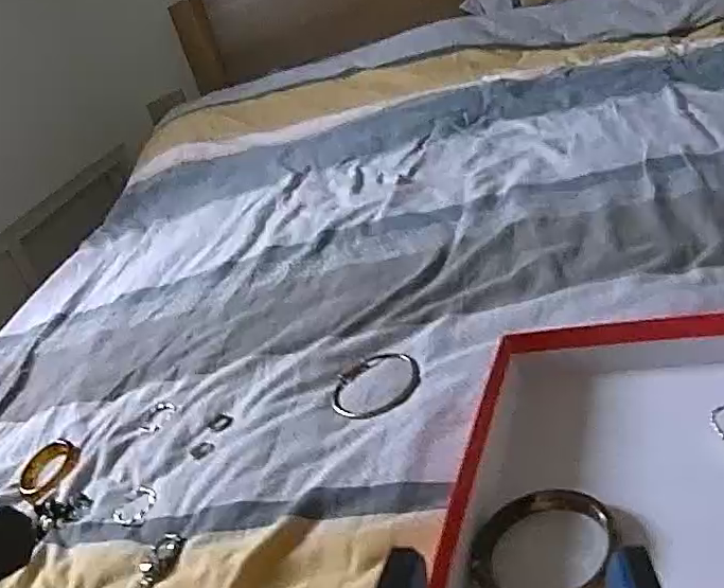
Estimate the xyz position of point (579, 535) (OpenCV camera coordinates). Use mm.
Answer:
(109, 123, 302)

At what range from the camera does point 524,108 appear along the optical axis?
1.06m

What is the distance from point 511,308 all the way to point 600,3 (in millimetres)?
1272

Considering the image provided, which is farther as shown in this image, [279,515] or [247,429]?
[247,429]

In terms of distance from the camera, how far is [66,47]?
2.07 metres

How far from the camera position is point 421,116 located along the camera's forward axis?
1199mm

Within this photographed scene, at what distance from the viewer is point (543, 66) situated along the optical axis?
1297mm

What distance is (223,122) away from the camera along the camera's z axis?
164.9 centimetres

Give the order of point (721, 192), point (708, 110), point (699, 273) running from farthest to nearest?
point (708, 110)
point (721, 192)
point (699, 273)

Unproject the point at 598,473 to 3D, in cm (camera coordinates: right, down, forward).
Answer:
(12.8, 9.7, 32.9)

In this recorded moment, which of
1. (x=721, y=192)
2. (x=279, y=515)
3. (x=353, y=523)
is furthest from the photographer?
(x=721, y=192)

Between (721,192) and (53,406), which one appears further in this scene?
(53,406)

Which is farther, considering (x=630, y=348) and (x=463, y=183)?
(x=463, y=183)

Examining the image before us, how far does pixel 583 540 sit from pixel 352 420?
0.678 feet

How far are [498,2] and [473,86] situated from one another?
1.715 feet

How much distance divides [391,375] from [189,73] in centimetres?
194.6

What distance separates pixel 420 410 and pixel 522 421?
3.19 inches

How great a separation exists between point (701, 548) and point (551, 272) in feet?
0.97

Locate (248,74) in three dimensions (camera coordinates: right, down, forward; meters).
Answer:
(-0.393, -0.714, 2.028)

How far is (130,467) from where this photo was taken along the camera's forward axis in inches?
20.77

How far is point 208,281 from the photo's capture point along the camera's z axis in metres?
0.84

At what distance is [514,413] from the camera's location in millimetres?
392

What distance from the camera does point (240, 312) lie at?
70.3 centimetres
